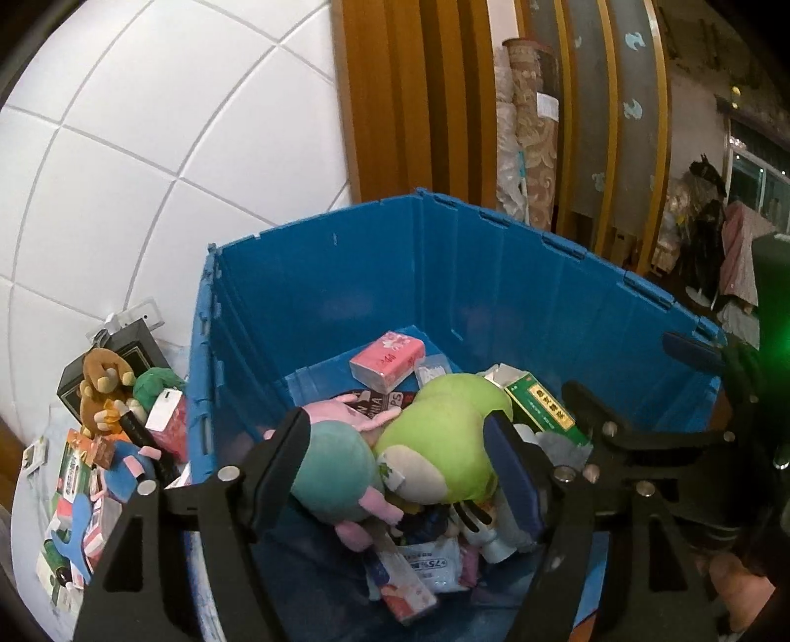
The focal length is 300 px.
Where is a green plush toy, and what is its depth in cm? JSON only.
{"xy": [444, 439], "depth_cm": 26.1}
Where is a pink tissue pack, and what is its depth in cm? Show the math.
Location: (387, 358)
Edges: (362, 383), (413, 337)
Size in the image = √((413 - 362)² + (383 - 337)²) = 69 px
True size ≈ 12.8 cm
Depth = focal length × true size / size in the image = 300 × 12.8 / 69 = 55.7 cm
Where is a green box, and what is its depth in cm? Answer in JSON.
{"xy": [540, 408], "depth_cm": 36.2}
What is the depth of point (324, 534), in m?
0.219
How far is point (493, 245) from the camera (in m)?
0.403
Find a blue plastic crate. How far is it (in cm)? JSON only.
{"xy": [494, 276], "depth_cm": 42.2}
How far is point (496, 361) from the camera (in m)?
0.473
